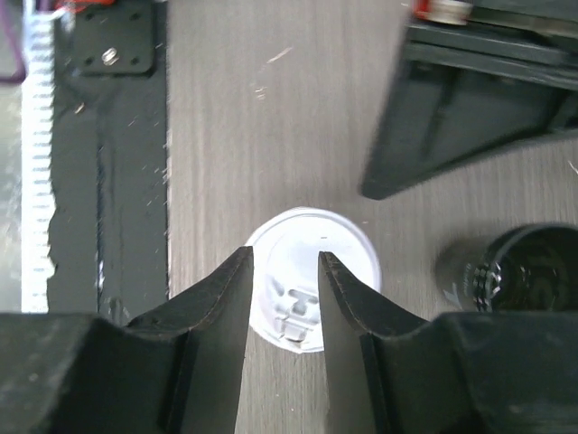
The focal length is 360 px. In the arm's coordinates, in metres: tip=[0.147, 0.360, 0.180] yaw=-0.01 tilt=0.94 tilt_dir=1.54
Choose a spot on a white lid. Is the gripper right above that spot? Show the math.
White lid: pixel (287, 243)
Where the gripper would land: (281, 253)
Offset right in the image ≈ 0.004 m
Offset up in the image ≈ 0.006 m
Image right, in the arm's axes = (cos(yaw), sin(yaw)) = (cos(-0.01), sin(-0.01)) = (1.000, -0.010)
Image up, in the arm's axes = (-sin(yaw), cos(yaw)) = (0.010, 1.000)
Move = offset right × image right + offset up × image up = 0.004 × (1.000, -0.010) + 0.006 × (0.010, 1.000) = (0.004, 0.006) m
Target = tip + move = (0.147, 0.360) + (0.004, 0.006) = (0.151, 0.366) m
Length of the move = √(0.004² + 0.006²) = 0.007 m
Lined up (within 0.02 m)? 0.007 < 0.02, so yes
